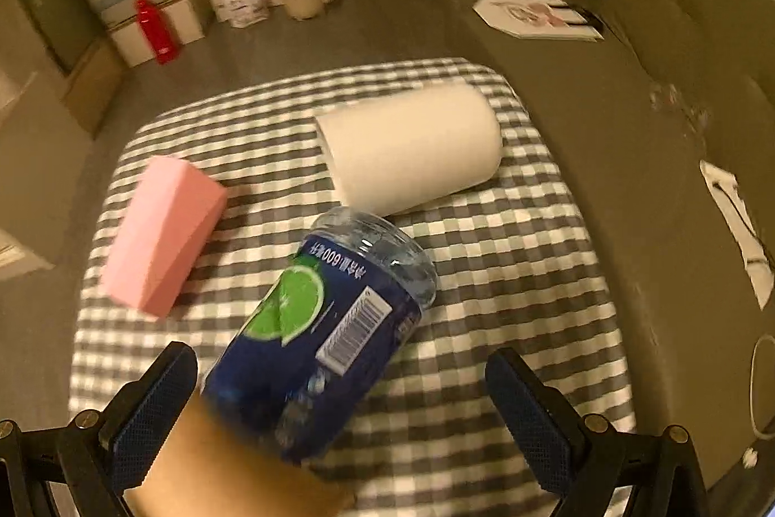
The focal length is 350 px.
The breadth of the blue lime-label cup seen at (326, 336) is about 6.1 centimetres.
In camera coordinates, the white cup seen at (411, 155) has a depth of 17.6 centimetres.
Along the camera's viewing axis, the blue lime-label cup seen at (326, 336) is 13.2 centimetres out.
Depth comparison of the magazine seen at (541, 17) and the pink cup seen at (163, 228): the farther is the magazine.
